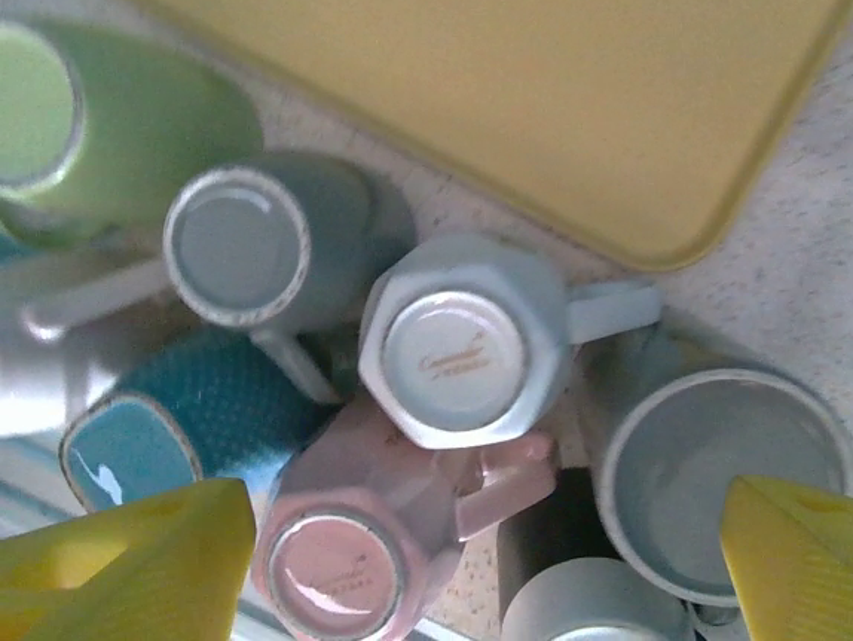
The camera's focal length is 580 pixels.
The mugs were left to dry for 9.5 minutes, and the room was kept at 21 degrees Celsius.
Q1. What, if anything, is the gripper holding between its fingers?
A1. Nothing; it is empty

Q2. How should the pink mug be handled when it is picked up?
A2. It should be grasped gently and lifted slowly so that it does not knock against its neighbours.

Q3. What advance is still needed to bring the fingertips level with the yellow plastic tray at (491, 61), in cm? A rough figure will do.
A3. Roughly 22 centimetres ahead of the tips.

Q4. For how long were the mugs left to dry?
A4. The mugs were left to dry for 9.5 minutes.

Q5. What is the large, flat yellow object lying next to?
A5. A group of mugs

